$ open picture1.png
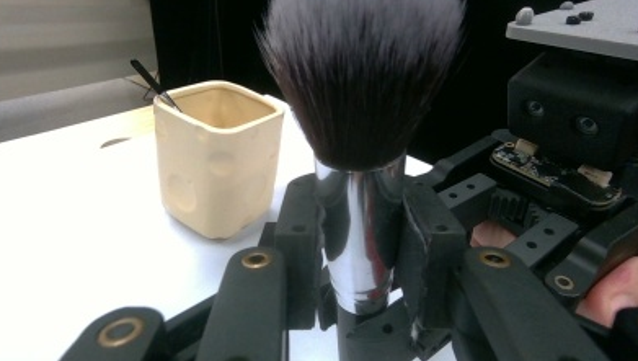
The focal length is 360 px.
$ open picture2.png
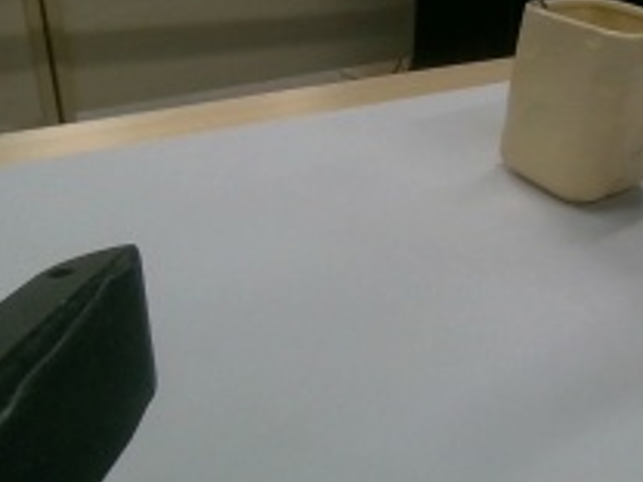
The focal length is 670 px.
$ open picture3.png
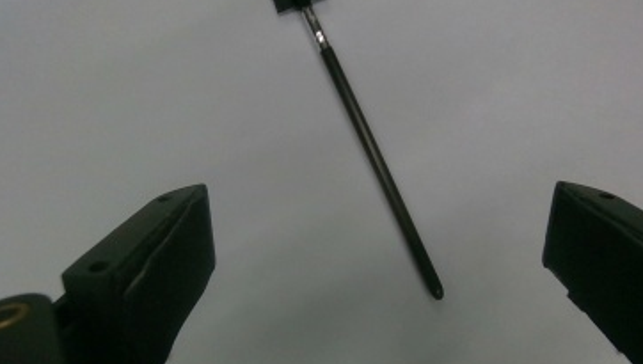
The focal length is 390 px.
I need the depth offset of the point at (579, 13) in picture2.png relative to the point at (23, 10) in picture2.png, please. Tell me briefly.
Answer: Something like -0.970 m.
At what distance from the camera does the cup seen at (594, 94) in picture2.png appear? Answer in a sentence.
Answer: I'd say 0.359 m.
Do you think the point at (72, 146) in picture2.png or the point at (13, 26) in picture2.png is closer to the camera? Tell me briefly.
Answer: The point at (72, 146) in picture2.png, it seems.
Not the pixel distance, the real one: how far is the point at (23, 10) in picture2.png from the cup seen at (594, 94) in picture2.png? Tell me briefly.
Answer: Around 1.320 m.
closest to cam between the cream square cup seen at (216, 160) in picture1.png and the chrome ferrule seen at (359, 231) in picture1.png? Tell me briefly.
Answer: The chrome ferrule, I think.
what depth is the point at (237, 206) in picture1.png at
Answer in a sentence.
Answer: I'd say 0.290 m.
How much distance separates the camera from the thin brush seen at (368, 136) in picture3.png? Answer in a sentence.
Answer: The depth is 0.165 m.
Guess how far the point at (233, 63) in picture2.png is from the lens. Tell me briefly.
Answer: About 1.687 m from the camera.
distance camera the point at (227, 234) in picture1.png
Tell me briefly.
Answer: Roughly 0.303 m.
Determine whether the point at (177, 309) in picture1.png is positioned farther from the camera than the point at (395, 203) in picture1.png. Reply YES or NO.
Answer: YES
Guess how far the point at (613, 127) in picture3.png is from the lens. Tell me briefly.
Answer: About 0.168 m from the camera.
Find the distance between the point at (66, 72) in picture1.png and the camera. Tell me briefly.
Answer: About 1.345 m from the camera.
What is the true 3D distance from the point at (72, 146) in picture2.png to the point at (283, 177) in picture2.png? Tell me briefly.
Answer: Roughly 0.167 m in a straight line.
